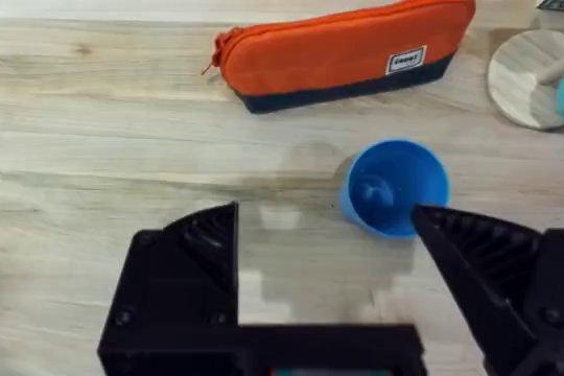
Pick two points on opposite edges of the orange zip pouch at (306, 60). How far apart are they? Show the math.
Real size ≈ 22.3 cm
Edge pixels: (222, 75), (462, 35)
Apparent size = sqrt((462 - 222)^2 + (75 - 35)^2) = 243 px
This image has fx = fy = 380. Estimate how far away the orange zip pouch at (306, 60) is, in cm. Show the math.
Depth = focal length * real size / apparent size = 380 * 22.3 / 243 = 34.9 cm
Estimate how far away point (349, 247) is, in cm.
38.4
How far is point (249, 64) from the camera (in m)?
0.348
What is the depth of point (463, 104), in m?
0.389
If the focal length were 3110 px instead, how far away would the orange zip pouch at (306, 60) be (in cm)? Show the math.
Depth = focal length * real size / apparent size = 3110 * 22.3 / 243 = 285.4 cm
